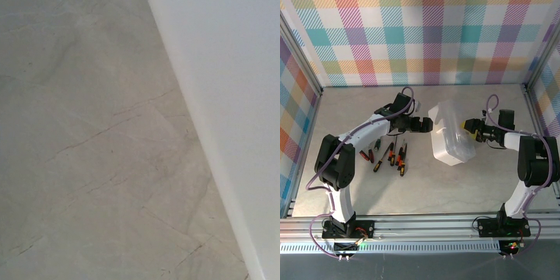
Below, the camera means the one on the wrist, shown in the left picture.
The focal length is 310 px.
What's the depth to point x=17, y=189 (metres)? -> 0.182 metres.
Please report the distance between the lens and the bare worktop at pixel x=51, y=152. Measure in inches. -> 7.6 inches.
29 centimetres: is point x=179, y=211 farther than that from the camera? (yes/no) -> No.
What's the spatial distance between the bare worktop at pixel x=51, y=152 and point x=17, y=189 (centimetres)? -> 3.0 centimetres.
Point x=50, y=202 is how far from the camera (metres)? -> 0.190 metres.
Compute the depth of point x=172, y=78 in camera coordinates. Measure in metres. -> 0.231 metres.
